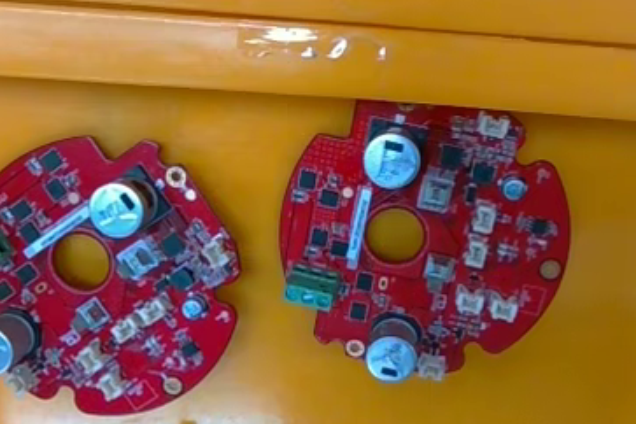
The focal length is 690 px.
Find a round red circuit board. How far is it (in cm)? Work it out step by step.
Location: (493, 246)
Endpoints: (280, 231), (568, 251)
Apparent size = √((568 - 280)² + (251 - 231)²) = 289 px
Actual size ≈ 9.1 cm
Distance = focal length · actual size / apparent size = 690 · 9.1 / 289 = 21.7 cm
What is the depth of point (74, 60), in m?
0.14
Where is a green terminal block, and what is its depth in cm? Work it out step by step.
Location: (312, 289)
Endpoints: (287, 282), (338, 293)
Apparent size = √((338 - 287)² + (293 - 282)²) = 52 px
Actual size ≈ 1.7 cm
Distance = focal length · actual size / apparent size = 690 · 1.7 / 52 = 22.6 cm
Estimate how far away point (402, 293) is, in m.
0.23
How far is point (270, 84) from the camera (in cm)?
14.5
